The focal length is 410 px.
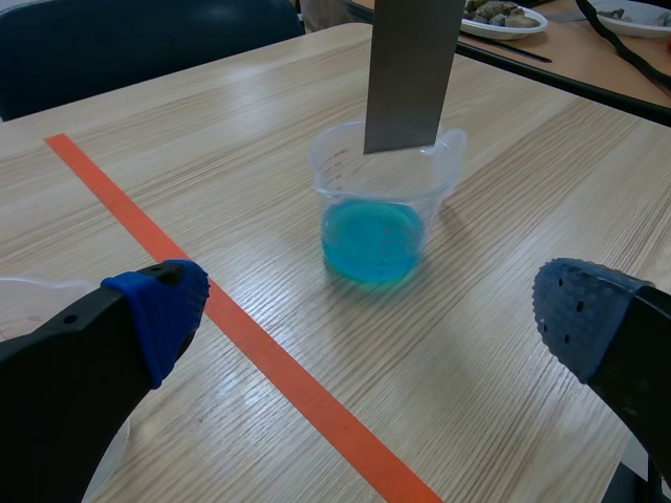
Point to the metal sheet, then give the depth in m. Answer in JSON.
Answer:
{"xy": [408, 73], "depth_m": 0.261}

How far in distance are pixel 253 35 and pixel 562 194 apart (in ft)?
1.689

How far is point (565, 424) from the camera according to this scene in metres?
0.231

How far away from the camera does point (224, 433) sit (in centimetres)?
22.1

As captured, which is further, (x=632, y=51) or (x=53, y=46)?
(x=632, y=51)

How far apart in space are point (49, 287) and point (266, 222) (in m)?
0.183

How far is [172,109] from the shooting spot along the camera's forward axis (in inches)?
18.42

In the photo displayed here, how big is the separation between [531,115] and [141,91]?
474mm

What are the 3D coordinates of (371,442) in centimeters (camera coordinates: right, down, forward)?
(1.8, 9.9, 22.1)

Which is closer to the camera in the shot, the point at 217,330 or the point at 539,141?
the point at 217,330

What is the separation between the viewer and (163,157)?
40.0 cm

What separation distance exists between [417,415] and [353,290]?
96mm

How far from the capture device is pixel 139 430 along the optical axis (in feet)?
0.723

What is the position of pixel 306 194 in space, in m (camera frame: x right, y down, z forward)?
(-0.029, -0.058, 0.369)

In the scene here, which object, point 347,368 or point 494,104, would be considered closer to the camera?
point 347,368

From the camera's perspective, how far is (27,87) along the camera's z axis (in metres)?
0.469

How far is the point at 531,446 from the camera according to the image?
0.222m

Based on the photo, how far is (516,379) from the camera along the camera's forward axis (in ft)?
0.820
